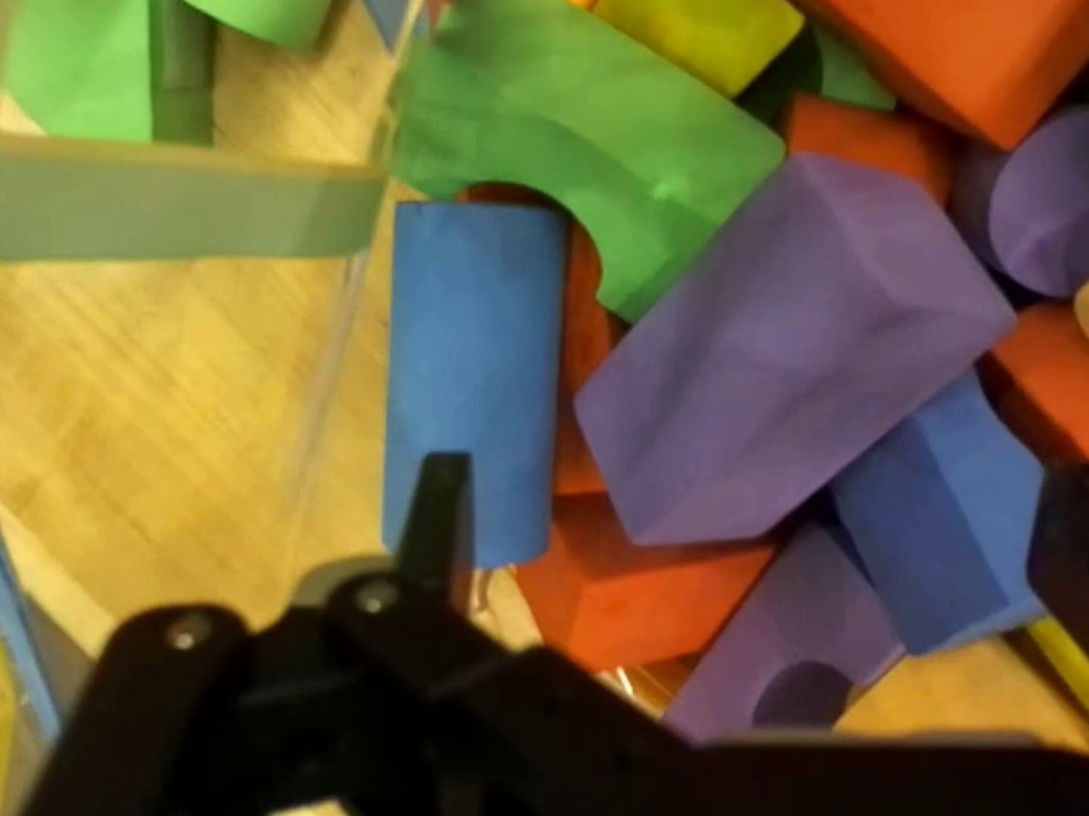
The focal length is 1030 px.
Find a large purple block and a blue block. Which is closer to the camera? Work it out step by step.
Large purple block: pixel (805, 647), depth ≈ 24.5 cm
Blue block: pixel (475, 252), depth ≈ 21.2 cm
Depths: 21.2 < 24.5
Closer to the camera: blue block
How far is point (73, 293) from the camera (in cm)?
31.8
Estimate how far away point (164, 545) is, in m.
0.337
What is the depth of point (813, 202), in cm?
17.2
